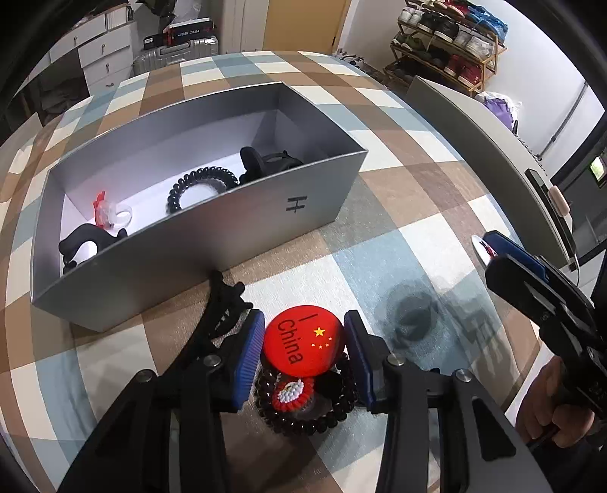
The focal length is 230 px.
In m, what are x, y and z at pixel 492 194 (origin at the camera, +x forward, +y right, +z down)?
(0.264, 0.293, -0.101)

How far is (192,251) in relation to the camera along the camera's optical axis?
9.7 centimetres

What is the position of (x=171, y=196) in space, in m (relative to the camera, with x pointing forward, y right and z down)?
(0.140, -0.092, -0.044)

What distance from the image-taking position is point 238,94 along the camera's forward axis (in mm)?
129

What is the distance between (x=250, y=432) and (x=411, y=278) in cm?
14.4

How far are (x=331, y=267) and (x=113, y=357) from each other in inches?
5.98

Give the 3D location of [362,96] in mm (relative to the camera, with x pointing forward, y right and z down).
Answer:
(284, 89, -248)

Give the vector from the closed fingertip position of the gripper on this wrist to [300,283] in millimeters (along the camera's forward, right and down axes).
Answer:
(9, -2, -20)

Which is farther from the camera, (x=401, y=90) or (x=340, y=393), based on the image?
(x=401, y=90)

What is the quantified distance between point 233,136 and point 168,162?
0.05m

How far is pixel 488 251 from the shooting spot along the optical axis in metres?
0.10

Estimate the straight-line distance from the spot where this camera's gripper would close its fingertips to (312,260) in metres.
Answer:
0.04

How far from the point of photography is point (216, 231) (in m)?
0.10

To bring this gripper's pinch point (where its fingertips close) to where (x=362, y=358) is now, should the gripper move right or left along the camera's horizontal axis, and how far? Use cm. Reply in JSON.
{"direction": "right", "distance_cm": 2.2}

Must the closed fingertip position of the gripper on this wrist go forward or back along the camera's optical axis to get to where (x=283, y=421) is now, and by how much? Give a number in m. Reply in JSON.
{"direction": "back", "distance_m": 0.035}

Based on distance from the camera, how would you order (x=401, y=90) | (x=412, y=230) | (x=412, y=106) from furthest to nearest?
(x=401, y=90) → (x=412, y=106) → (x=412, y=230)

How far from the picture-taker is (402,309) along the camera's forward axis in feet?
0.47

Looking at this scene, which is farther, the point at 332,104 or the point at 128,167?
the point at 332,104

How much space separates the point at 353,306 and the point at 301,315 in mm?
38

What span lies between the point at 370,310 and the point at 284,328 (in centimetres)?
5.8

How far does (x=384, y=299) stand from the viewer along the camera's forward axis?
14.5 cm

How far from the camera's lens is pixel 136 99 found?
0.21 m

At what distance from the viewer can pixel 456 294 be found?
0.16 meters

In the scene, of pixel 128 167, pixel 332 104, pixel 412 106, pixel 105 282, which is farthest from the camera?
pixel 412 106

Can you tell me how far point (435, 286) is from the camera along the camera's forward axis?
0.514 ft

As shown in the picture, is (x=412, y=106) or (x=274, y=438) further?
(x=412, y=106)

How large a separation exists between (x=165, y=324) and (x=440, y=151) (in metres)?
0.35
